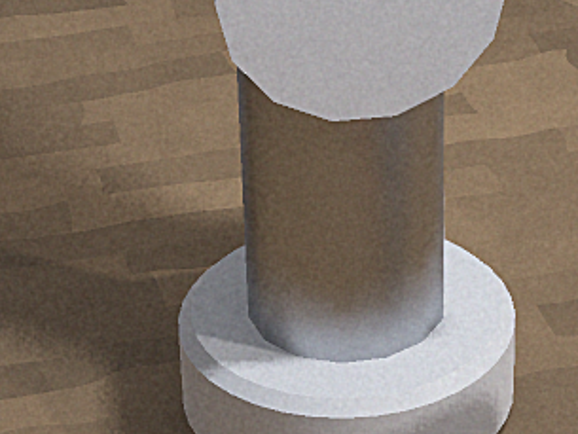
Q: Order the spot at pixel (446, 353) and the spot at pixel (141, 260) by distance to the camera: which is closest? Format: JSON
A: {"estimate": "spot at pixel (446, 353)"}
Q: What depth would a depth sensor at the camera report for the spot at pixel (307, 72)? (in metres) A rough figure will do. Format: JSON
A: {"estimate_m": 0.65}
Q: Camera-wise, the spot at pixel (175, 124) or the spot at pixel (245, 404), which is closer? Format: JSON
A: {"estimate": "spot at pixel (245, 404)"}
Q: For this image, determine the depth of the spot at pixel (537, 315). (in metres) A rough figure will do. Format: JSON
A: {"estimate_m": 0.79}
Q: Quick one: depth of the spot at pixel (222, 192)? (in metres) A rough figure will do. Format: JSON
A: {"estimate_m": 0.86}
Q: Find the real distance, not the image one, between the spot at pixel (175, 124) and the spot at pixel (141, 260). (in metres) A rough figure will do. Format: JSON
A: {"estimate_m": 0.09}
